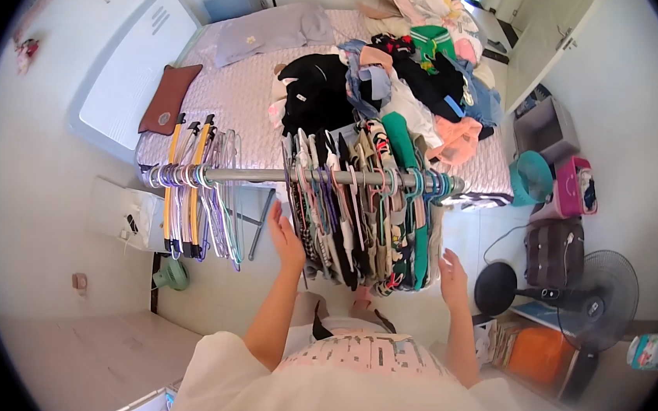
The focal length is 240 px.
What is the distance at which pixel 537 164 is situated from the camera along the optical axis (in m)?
1.031

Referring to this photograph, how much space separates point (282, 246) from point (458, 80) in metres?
0.941

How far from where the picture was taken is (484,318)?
106.8 centimetres

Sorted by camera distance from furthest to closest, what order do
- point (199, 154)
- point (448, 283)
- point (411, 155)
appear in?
point (199, 154) > point (411, 155) > point (448, 283)

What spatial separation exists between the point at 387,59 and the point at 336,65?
21.0cm

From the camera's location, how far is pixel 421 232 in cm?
50.0

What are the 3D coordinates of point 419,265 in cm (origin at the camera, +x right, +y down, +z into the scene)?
(21.1, 14.2, 52.3)

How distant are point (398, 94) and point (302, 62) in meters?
0.404

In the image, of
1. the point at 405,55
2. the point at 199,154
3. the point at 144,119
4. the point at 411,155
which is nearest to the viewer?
the point at 411,155

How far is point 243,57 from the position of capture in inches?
41.61

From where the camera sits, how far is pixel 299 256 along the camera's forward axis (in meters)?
0.479

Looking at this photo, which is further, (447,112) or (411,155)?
(447,112)

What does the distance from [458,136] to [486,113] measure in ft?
0.806

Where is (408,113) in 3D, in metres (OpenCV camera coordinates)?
(0.307, -0.358, 0.844)

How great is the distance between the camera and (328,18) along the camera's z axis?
42.04 inches

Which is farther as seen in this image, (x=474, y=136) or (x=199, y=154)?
(x=474, y=136)

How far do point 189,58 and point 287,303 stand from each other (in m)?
1.541

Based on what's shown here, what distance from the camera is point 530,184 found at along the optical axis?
1128mm

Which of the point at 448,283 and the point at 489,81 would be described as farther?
the point at 489,81

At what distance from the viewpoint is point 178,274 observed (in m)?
1.121

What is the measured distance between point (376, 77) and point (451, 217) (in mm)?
978

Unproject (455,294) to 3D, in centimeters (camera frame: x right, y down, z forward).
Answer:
(25.2, 18.1, 41.1)

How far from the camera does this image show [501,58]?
1.409 meters
